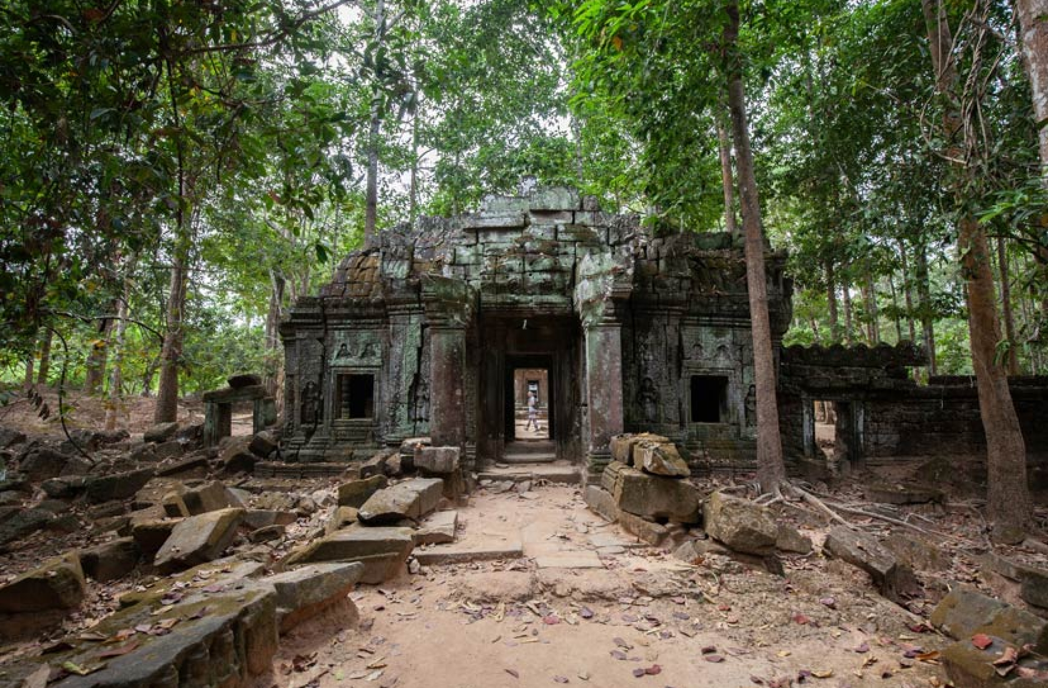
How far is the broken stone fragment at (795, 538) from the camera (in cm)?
466.0
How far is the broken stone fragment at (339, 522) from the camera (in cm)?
488.3
